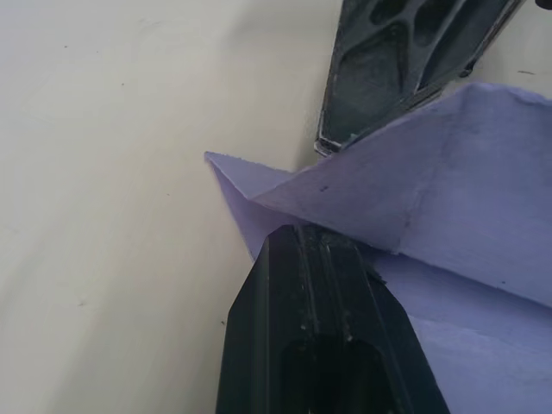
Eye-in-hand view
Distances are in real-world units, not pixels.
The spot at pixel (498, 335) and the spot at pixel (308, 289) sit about 2.1 inches from each other.
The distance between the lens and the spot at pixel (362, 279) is 2.6 inches.
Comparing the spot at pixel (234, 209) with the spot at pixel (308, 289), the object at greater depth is the spot at pixel (234, 209).
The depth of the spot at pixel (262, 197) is 3.2 inches.
